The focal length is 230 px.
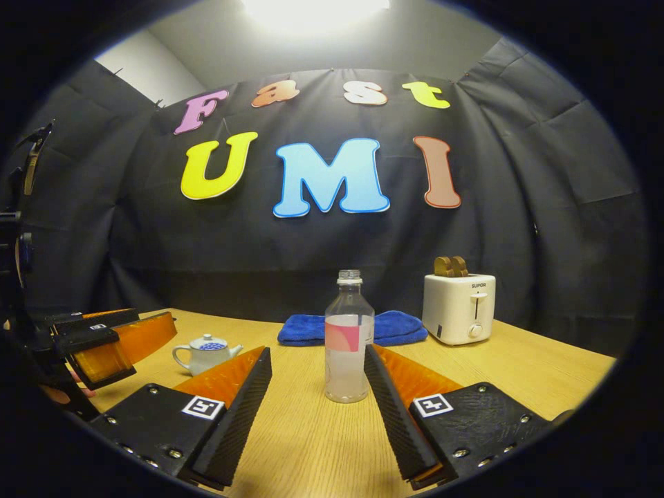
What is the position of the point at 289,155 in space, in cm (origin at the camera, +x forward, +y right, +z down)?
(63.9, -13.1, -34.0)

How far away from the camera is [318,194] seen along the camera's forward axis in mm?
613

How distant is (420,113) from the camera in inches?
26.26

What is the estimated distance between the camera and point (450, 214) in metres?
0.607

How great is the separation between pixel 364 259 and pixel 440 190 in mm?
352

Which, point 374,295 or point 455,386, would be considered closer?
point 455,386

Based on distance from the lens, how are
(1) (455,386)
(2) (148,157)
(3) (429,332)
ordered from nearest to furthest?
(1) (455,386) < (3) (429,332) < (2) (148,157)

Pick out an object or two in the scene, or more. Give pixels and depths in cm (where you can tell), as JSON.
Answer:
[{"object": "teapot", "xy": [205, 353], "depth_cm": 22.2}, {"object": "clear water bottle", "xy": [348, 346]}, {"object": "white toaster", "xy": [460, 308], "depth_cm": 35.0}]

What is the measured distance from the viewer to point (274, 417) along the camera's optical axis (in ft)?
0.547

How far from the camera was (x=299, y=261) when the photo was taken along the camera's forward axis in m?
0.599

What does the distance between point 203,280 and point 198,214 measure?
251 millimetres

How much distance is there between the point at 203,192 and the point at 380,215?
57.0 cm

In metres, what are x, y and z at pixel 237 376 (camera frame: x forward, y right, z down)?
(0.090, -0.049, 0.077)

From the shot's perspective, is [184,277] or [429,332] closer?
[429,332]

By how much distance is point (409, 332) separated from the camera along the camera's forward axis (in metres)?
0.413

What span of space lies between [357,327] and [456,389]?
0.465 ft

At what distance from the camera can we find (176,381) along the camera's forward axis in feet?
0.652

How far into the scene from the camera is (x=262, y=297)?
60.8cm
